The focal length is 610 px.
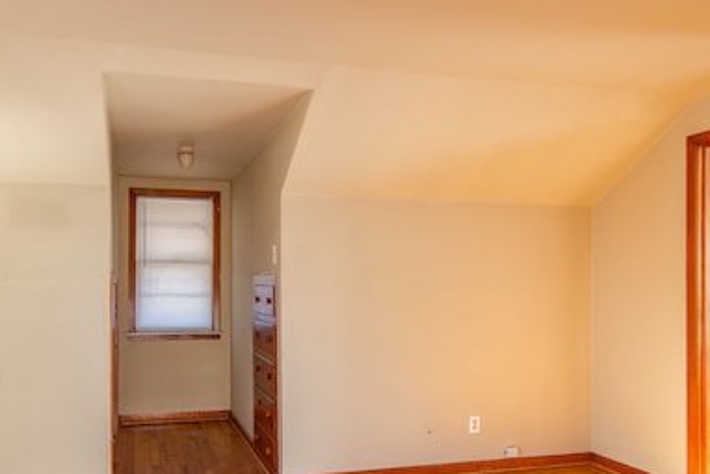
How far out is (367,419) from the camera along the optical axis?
161 inches

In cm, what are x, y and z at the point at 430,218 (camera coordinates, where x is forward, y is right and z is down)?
(437, 51, -12)

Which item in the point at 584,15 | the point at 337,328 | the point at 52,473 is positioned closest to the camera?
the point at 584,15

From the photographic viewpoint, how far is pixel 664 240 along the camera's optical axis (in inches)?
165

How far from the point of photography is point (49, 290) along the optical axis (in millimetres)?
3470

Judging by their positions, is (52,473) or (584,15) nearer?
(584,15)

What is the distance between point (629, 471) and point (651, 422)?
409 millimetres

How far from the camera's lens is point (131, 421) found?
550cm

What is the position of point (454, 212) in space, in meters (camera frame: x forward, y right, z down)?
(4.43, 0.68, -0.16)

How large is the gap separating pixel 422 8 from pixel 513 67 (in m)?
0.96

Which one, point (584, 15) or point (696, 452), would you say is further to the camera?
point (696, 452)

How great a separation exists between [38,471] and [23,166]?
70.5 inches

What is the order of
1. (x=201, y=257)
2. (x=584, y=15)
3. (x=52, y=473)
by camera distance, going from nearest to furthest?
(x=584, y=15) → (x=52, y=473) → (x=201, y=257)

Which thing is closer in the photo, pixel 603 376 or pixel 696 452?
pixel 696 452

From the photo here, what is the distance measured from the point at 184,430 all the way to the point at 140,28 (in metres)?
3.85

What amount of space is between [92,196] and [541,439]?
3543 mm

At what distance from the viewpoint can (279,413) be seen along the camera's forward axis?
153 inches

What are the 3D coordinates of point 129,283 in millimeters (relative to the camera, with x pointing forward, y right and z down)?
(5628, -2156, 443)

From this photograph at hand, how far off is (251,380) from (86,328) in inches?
64.1

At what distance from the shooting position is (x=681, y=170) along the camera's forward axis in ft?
13.5

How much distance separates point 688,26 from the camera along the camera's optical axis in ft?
9.59

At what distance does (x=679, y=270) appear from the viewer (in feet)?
13.3

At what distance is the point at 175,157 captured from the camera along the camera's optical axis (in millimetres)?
4946
